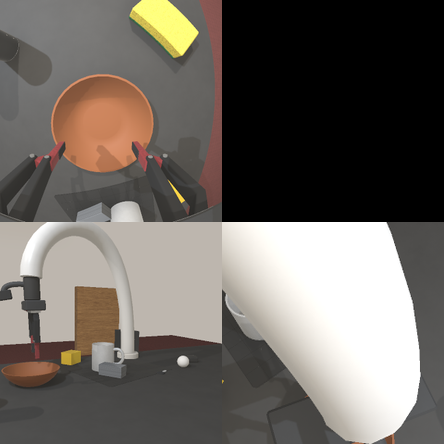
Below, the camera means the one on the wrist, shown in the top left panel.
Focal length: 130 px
<question>distance from camera to the sponge near (164, 25)?</question>
<answer>17.3 centimeters</answer>
<question>From the sponge near (164, 25), how far is the block near (95, 214)?</question>
<answer>38.6 centimeters</answer>
<question>How far into the scene is the bowl near (101, 122), counting from the camera?</question>
<answer>22.5 centimeters</answer>
<question>How far does the bowl near (101, 122) sit from pixel (128, 13)?</question>
<answer>20.2 centimeters</answer>
